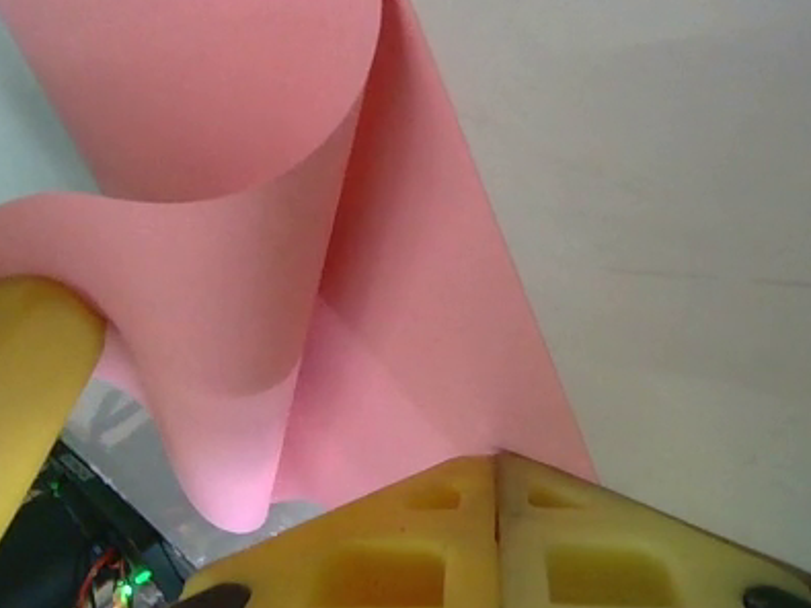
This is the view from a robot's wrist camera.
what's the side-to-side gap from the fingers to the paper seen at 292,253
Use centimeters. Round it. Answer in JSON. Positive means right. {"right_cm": -2}
